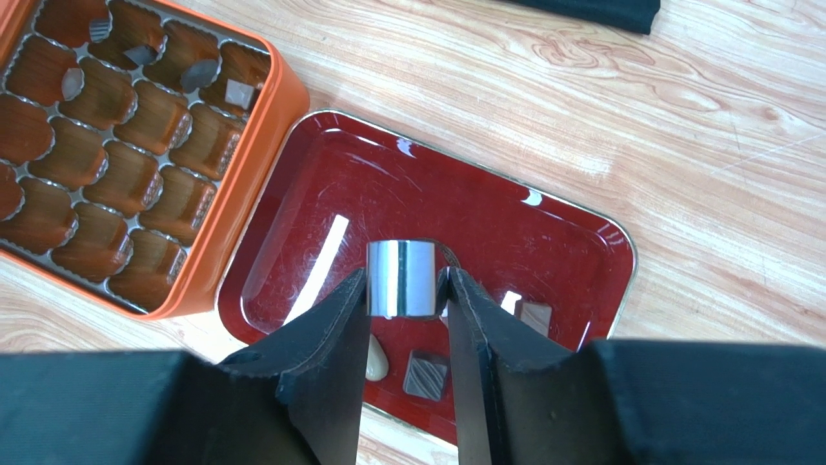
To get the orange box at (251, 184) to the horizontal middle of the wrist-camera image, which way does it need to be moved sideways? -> right
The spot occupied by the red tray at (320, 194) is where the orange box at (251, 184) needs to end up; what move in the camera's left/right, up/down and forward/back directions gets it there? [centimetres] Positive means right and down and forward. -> (3.8, 0.4, 2.8)
